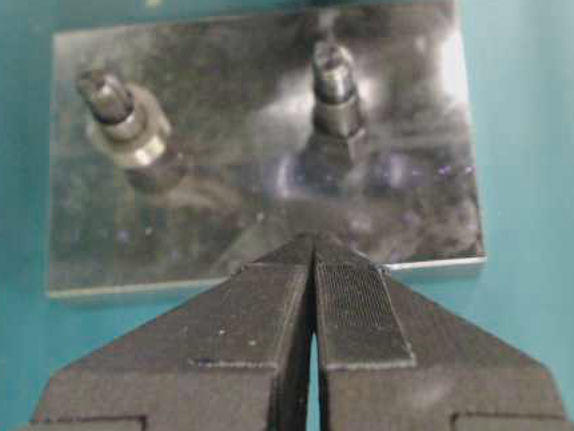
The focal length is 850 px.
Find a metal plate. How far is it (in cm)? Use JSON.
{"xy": [231, 79], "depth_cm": 30.5}
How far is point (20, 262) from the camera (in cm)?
31.5
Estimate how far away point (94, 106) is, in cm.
25.2
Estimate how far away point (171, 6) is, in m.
0.339
